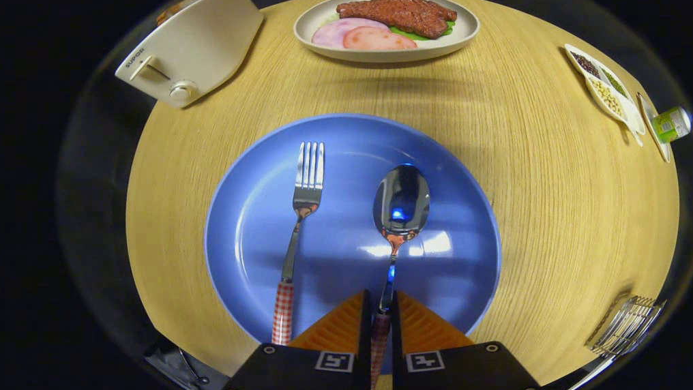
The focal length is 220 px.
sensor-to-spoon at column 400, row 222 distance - 13 centimetres
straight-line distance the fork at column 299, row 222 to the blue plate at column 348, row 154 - 7 centimetres
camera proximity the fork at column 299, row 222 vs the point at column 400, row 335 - the point at column 400, row 335
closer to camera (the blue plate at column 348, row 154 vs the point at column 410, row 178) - the point at column 410, row 178
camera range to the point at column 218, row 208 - 16 centimetres
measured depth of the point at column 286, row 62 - 20 centimetres
